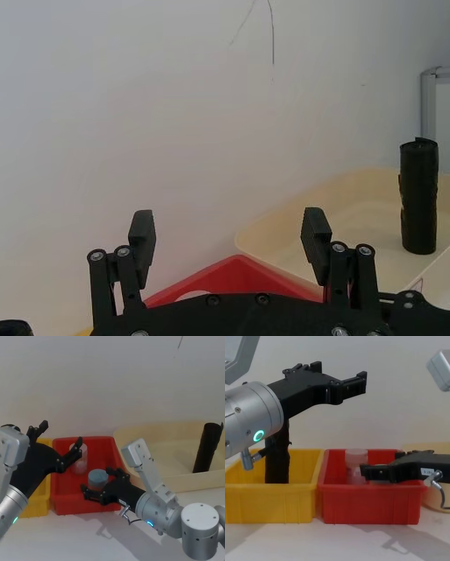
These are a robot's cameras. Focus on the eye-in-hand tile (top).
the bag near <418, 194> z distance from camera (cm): 47
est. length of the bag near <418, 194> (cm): 17
